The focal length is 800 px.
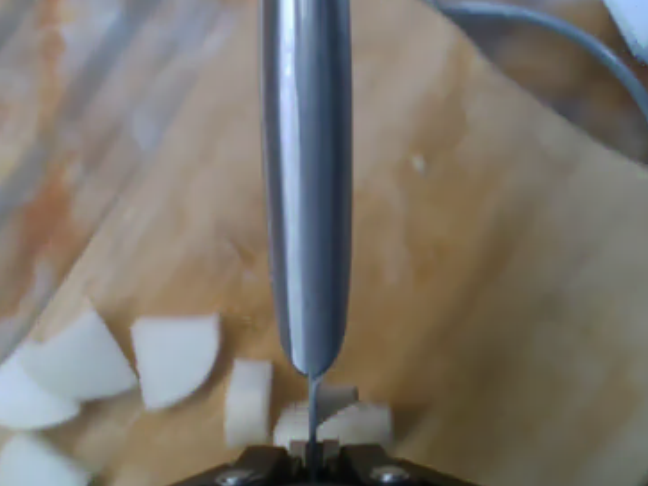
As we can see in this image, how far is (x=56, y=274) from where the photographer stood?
1.128ft

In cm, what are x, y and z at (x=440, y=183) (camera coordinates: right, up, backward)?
(4.5, 2.3, -31.3)

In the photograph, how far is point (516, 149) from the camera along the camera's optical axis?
12.21 inches

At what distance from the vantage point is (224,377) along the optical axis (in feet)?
1.075

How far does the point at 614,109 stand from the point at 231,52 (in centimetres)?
15.3

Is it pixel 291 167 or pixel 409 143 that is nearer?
pixel 291 167

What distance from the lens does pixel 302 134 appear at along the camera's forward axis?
0.473 ft

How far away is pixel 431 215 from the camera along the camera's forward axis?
31.5cm

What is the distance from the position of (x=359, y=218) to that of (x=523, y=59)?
0.296 ft

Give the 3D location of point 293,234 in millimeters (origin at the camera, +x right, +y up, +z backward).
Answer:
(-6, 2, -150)

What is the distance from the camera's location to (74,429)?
0.336m

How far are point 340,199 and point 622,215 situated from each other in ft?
0.647

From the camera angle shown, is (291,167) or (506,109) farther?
(506,109)

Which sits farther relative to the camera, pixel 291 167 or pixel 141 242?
pixel 141 242

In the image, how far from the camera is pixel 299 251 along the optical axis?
151 mm

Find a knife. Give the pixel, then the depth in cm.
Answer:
[307,154], 14.5 cm

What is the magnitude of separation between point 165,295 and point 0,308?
7.8 cm

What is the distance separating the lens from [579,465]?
32.7 cm
